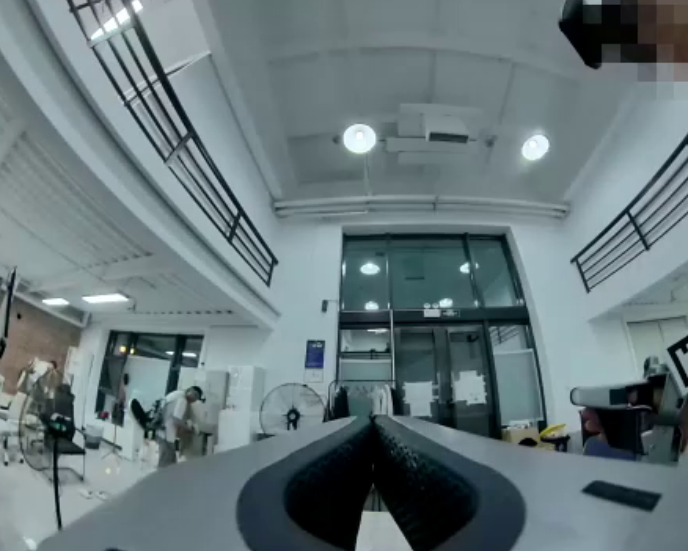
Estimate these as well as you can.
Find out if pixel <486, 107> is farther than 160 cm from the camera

yes

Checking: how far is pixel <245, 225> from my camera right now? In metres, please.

Roughly 3.861 m.

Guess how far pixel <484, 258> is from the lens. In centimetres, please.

487.9 cm.

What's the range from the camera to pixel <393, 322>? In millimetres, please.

4250 mm from the camera.

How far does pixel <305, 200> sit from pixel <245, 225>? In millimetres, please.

It's about 1595 mm.

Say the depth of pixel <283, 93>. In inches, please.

159.9 in.

